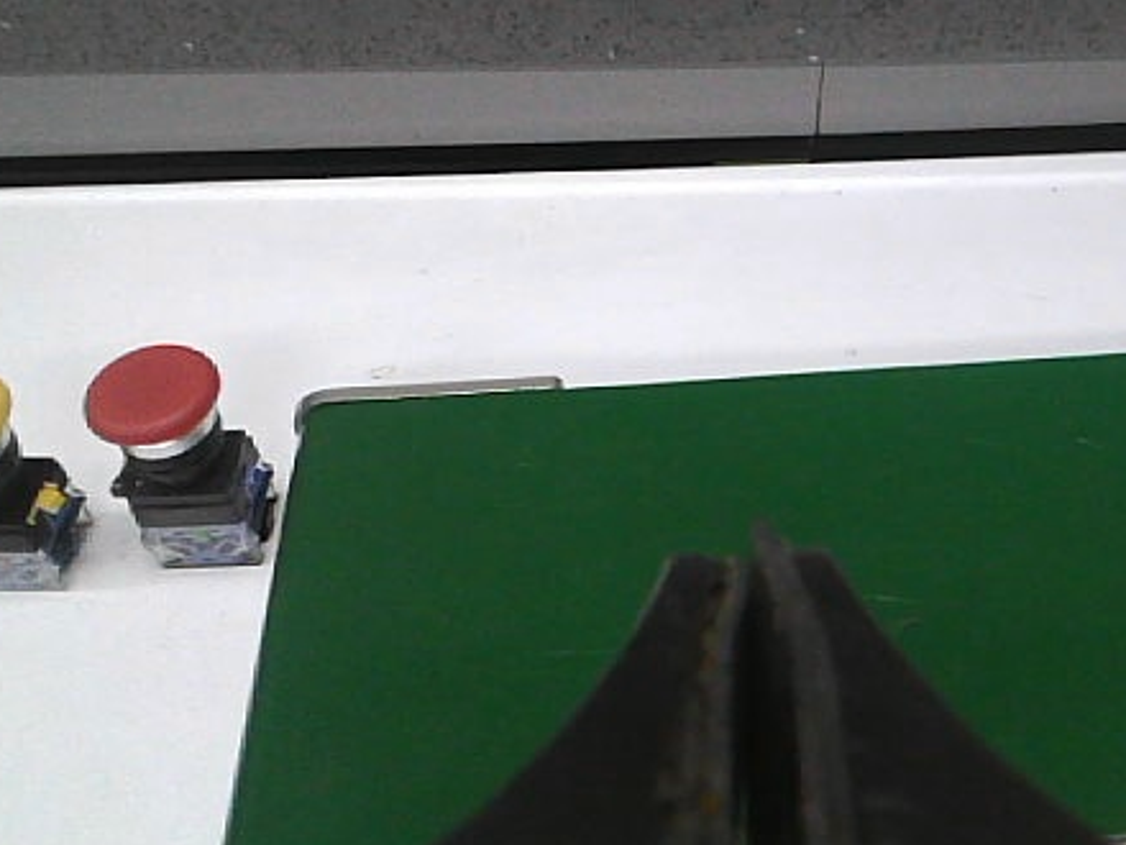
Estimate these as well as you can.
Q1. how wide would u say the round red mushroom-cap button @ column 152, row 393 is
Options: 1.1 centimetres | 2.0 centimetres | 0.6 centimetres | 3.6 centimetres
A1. 3.6 centimetres

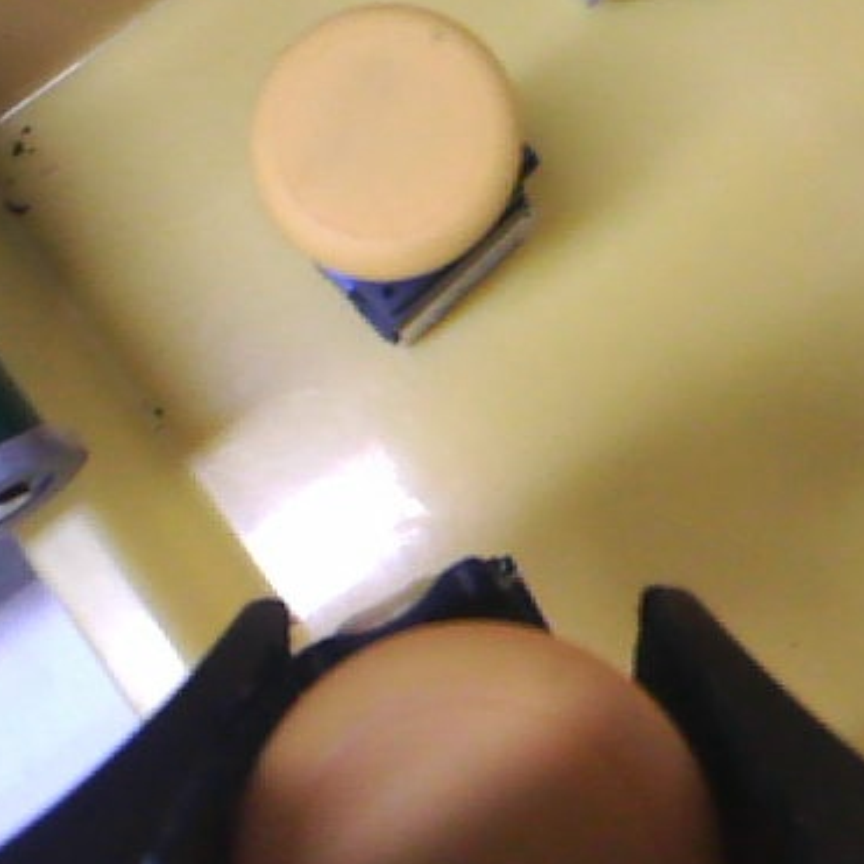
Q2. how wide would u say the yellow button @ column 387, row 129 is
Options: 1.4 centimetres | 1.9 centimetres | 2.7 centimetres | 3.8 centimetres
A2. 3.8 centimetres

